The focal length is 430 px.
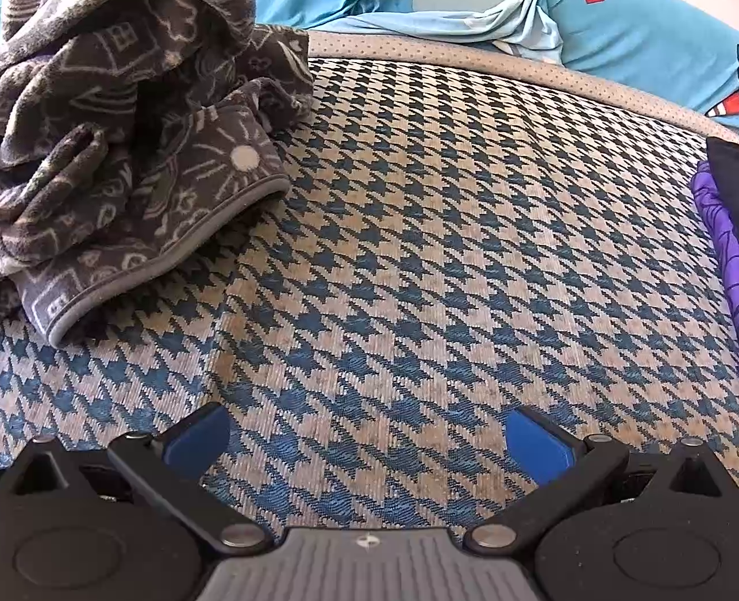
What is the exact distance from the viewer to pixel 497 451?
169 mm

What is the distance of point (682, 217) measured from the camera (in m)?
0.288

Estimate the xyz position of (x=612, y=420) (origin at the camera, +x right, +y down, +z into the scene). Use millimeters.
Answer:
(118, 58, 178)

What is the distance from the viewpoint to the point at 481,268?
0.239 metres

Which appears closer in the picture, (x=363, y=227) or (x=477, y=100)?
(x=363, y=227)

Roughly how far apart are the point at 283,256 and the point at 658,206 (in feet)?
0.978

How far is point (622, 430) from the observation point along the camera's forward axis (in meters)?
0.174

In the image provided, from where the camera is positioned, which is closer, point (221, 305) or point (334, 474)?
point (334, 474)

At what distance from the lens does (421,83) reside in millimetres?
368

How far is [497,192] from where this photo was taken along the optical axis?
0.280 meters

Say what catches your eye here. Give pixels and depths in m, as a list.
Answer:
- houndstooth-patterned bed (421,253): 0.243 m

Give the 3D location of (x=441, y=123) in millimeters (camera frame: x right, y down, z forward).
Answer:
(58, -144, 325)

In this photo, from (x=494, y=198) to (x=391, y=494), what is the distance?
0.204 meters

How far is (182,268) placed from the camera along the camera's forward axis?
0.229 metres

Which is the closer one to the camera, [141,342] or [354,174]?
[141,342]

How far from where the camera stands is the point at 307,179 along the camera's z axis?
0.281 m

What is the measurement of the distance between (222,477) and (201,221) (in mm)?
125

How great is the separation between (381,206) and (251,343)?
0.402 ft
